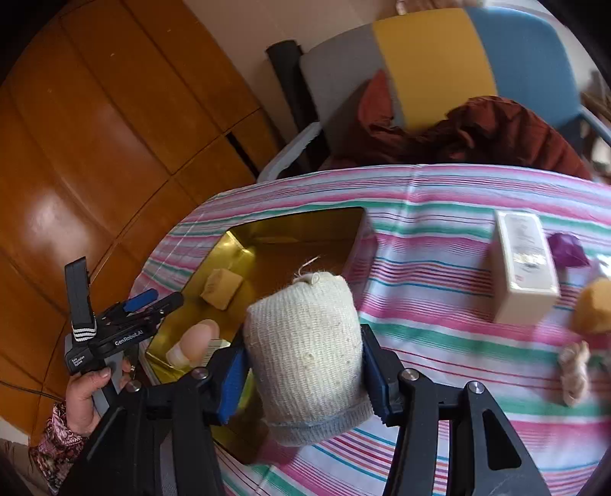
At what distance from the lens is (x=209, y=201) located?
82.5 centimetres

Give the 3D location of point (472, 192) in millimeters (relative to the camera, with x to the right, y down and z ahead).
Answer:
(232, -102, 250)

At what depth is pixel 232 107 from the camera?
1062 millimetres

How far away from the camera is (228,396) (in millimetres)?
69

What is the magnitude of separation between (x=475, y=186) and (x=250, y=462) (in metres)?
0.402

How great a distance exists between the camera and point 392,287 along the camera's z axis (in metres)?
0.232

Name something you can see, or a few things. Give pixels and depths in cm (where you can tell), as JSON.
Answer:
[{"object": "white carton", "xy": [523, 267]}, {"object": "orange block", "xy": [596, 305]}, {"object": "striped tabletop", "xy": [439, 343], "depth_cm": 16.8}, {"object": "cream knitted roll", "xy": [304, 343], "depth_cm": 8.4}, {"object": "gold tin", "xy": [264, 244], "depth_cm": 40.3}]

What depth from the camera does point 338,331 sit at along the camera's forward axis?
0.287 feet

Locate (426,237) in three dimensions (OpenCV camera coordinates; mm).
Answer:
(143, -34, 246)

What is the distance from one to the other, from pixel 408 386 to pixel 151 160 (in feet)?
3.704

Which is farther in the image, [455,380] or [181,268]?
[181,268]

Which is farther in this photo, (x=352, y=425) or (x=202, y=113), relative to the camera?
(x=202, y=113)

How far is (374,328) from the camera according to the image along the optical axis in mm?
212

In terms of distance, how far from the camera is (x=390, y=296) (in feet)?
0.742

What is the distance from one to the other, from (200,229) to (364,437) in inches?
26.69

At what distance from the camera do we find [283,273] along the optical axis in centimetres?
32.6

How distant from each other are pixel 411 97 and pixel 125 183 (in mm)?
1153

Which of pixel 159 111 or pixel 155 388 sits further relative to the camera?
pixel 159 111
